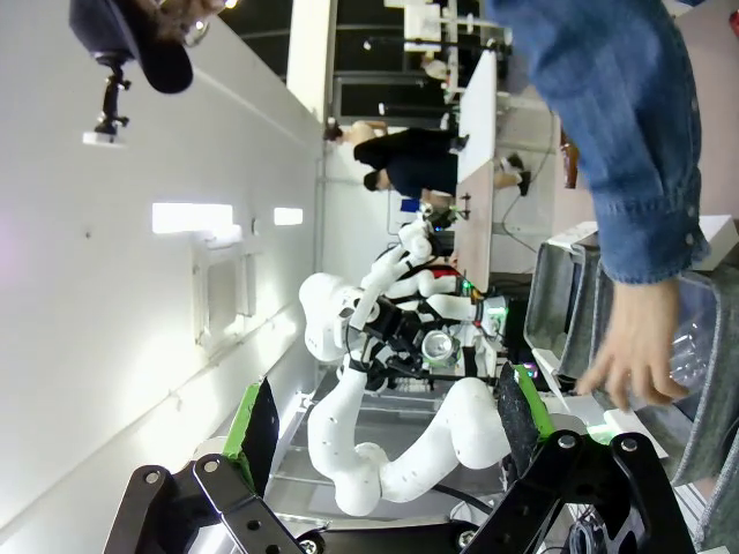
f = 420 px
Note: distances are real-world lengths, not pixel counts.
> How far is it from the spot at (351, 214) over to the spot at (178, 375)? Reply in plain English.
The vector from the spot at (351, 214) to the spot at (178, 375) has a length of 3.61 m.
> Give me the range from the camera to the spot at (568, 232). Reply in plain English.
The spot at (568, 232) has a depth from the camera of 0.73 m.
> In three-dimensional space, how far apart are the spot at (194, 365) and the spot at (568, 232)? Reply in plain English.
As the crow flies, the spot at (194, 365) to the spot at (568, 232) is 2.50 m.
> depth check: the spot at (333, 159) beyond the spot at (194, 365)?
yep
> How far into the scene is the spot at (361, 60), counting from the camera? Reply in plain English.
Along the camera's viewing axis, the spot at (361, 60) is 5.66 m out.
> Which one is closer up, the spot at (351, 214) or the spot at (178, 375)? Reply in plain English.
The spot at (351, 214) and the spot at (178, 375) differ in depth, and the closer of them is the spot at (178, 375).
